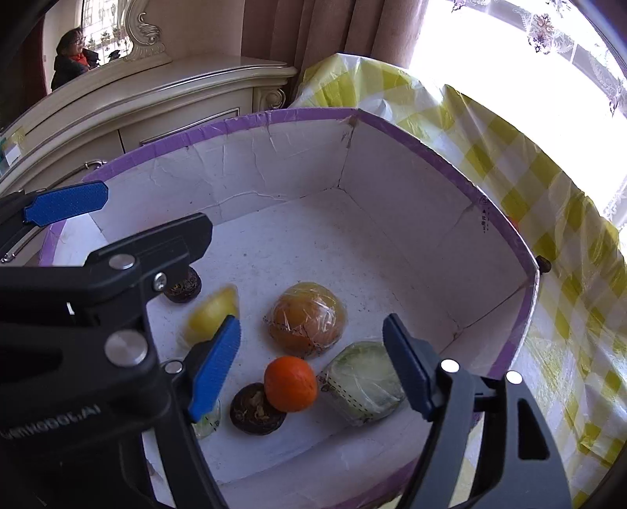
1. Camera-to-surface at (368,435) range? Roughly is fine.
~5 inches
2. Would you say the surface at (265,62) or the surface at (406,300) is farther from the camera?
the surface at (265,62)
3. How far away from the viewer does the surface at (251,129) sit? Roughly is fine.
~8 inches
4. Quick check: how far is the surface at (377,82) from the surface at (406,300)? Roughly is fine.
~11 inches
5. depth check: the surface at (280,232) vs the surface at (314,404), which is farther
the surface at (280,232)
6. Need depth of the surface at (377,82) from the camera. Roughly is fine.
~10 inches
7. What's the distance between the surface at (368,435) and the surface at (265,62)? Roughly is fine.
~24 inches
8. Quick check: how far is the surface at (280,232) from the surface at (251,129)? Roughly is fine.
~4 inches
